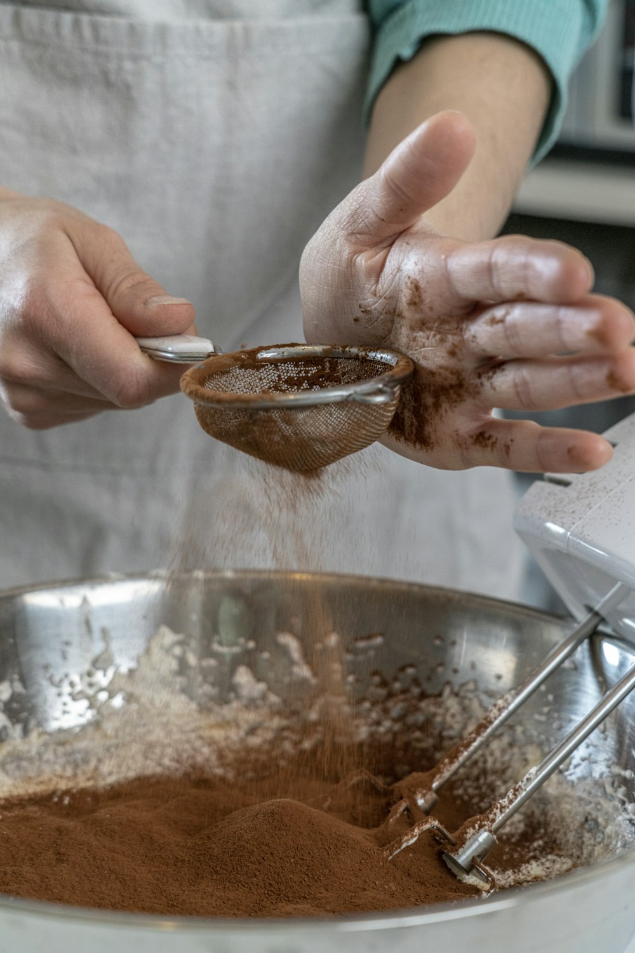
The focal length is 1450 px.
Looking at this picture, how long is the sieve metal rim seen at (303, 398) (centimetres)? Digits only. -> 7.8
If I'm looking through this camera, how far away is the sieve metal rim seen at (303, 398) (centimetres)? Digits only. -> 47.7
